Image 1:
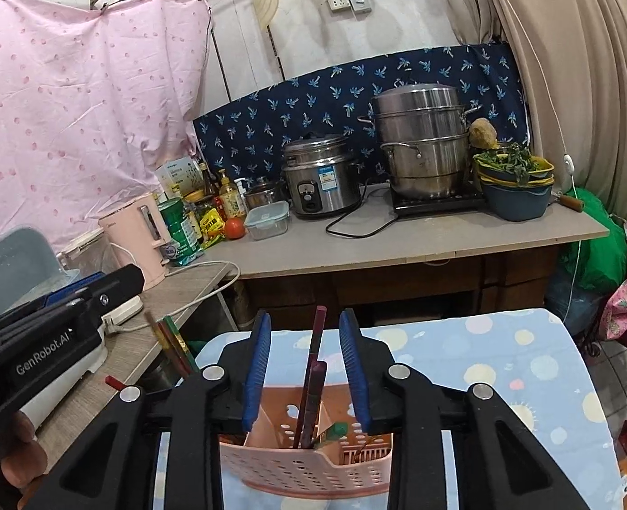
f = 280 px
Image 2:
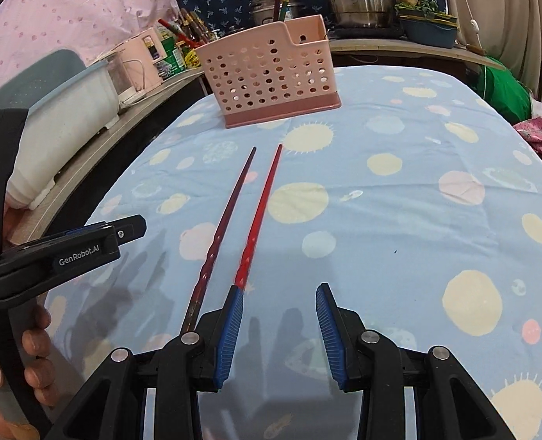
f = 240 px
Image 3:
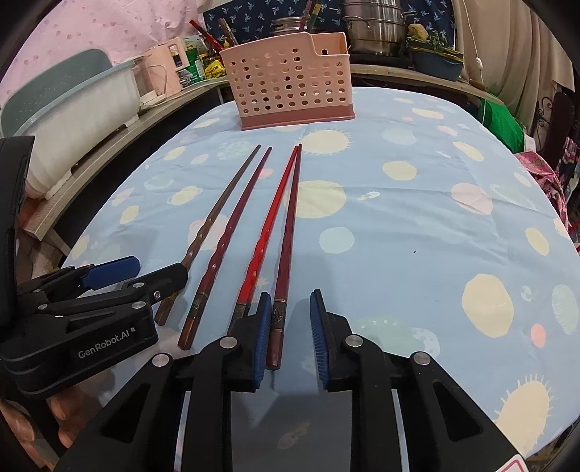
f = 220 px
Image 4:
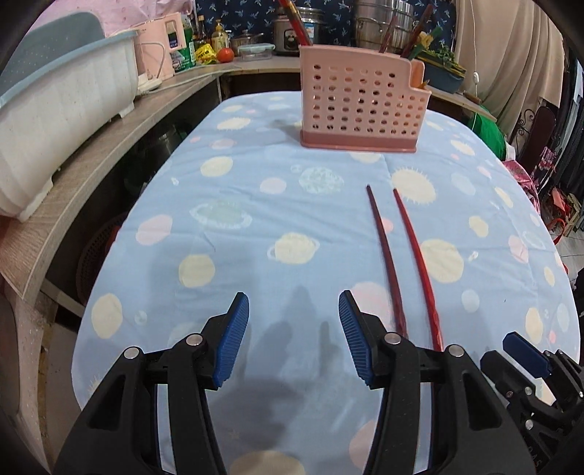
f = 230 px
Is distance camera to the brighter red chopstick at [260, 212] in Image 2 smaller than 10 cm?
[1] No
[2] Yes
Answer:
[1]
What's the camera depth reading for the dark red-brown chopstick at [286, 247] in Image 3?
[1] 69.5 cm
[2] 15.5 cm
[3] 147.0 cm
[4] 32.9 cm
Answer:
[2]
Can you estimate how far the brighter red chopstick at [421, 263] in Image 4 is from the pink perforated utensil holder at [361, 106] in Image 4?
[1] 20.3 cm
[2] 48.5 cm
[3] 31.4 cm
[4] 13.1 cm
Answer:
[1]
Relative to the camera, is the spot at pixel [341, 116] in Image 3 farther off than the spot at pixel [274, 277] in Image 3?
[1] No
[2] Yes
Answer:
[2]
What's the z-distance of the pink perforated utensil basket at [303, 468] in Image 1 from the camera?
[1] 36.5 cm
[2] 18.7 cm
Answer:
[2]
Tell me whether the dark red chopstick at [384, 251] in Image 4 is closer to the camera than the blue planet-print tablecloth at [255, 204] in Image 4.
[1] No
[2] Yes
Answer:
[2]
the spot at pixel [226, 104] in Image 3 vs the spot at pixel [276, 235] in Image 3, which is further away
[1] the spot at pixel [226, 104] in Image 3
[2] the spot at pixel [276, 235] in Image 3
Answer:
[1]
